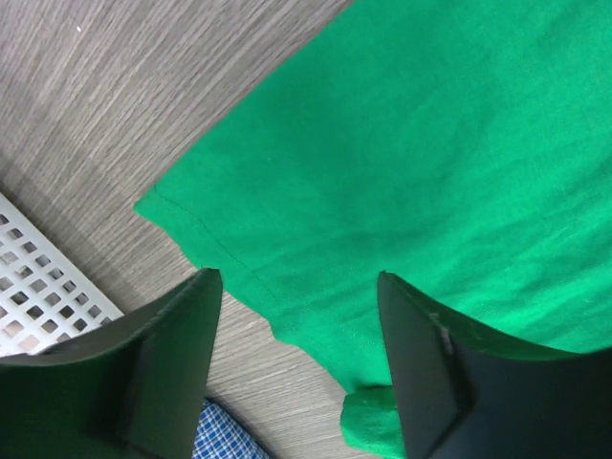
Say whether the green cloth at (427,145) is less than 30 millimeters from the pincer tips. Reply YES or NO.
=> NO
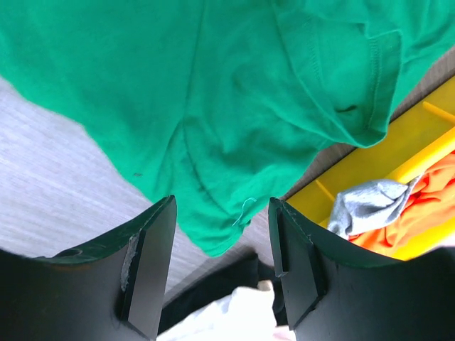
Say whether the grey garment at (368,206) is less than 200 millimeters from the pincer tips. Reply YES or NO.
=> YES
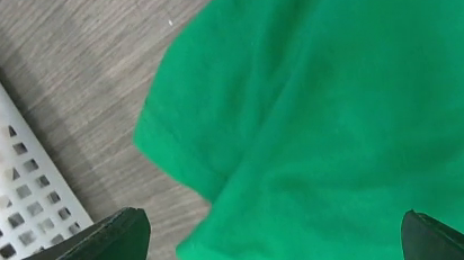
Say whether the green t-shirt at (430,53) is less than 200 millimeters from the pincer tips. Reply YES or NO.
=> YES
